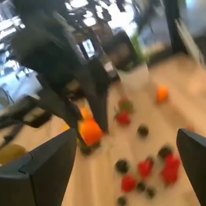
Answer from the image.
(1) Work out which of the loose berries at (146, 168) and the point at (51, 183) is closer to the camera. Reply in plain English.
Solution: The point at (51, 183) is closest.
(2) How far back from the lens is the point at (146, 189) in centimeters? Reply in plain English.
Solution: Approximately 28.5 centimeters.
(3) How far off is the point at (202, 93) from whoever took this picture in centimeters? Reply in plain English.
Solution: The point at (202, 93) sits about 41.4 centimeters away.
(4) Depth-wise, the point at (1, 118) or the point at (123, 190): which comes first? Reply in plain English.
Solution: I'd say the point at (123, 190).
(5) Find the depth of the point at (71, 111). Measure in centimeters. Reply in plain English.
Solution: Close to 22.0 centimeters.
(6) Looking at this photo, what's the depth of the point at (36, 114) in centimeters? Reply in plain English.
Solution: Maybe 25.6 centimeters.
